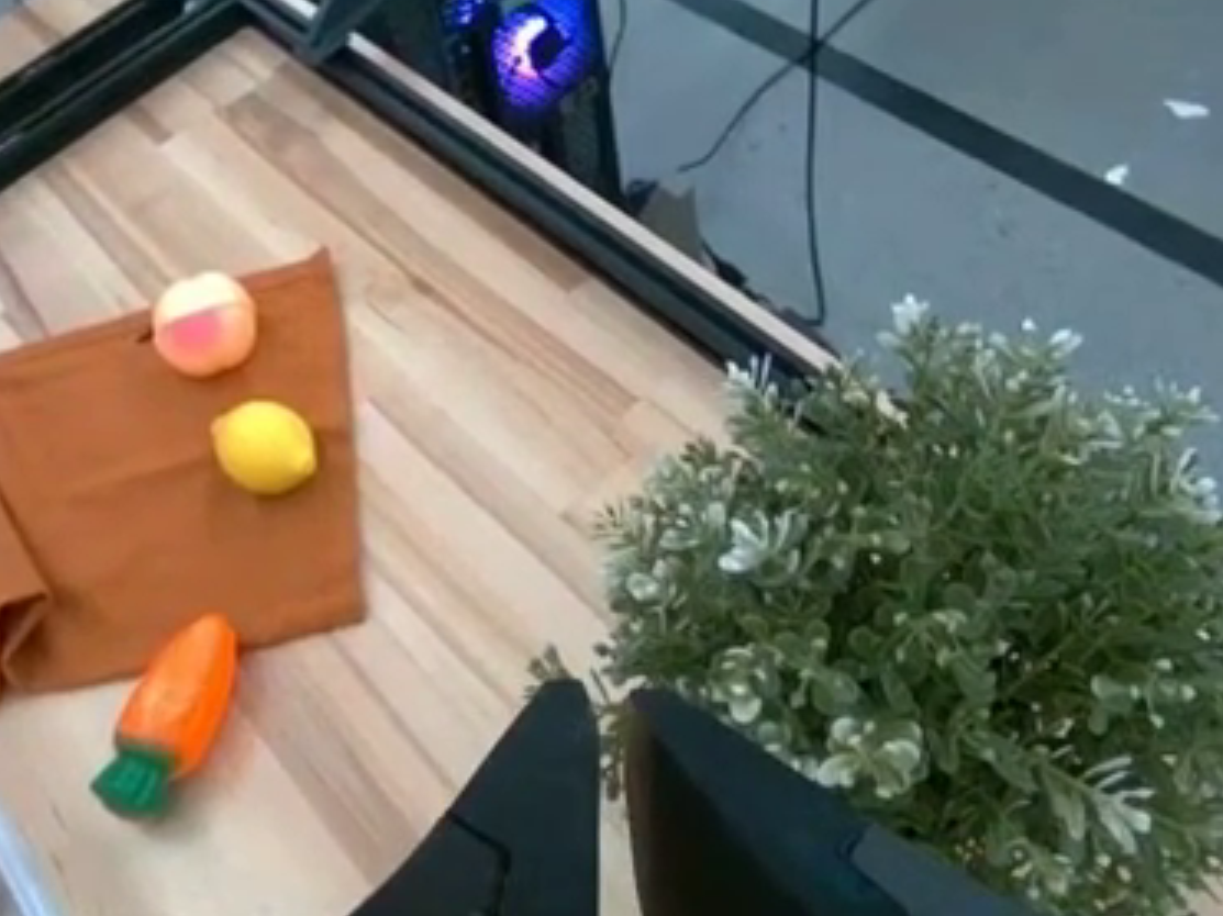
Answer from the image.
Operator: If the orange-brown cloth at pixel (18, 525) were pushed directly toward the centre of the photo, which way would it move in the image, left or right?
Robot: Right.
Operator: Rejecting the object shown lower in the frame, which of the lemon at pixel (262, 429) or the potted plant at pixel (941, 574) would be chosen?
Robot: The lemon.
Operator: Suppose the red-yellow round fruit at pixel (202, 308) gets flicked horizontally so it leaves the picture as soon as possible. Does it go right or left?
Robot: Left.
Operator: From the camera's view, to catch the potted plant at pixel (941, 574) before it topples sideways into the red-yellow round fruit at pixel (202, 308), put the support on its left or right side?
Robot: Left.
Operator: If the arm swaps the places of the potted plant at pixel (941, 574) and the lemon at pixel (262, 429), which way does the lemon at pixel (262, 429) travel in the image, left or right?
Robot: Right.
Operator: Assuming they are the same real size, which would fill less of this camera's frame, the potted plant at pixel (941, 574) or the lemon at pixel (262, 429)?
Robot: The lemon.
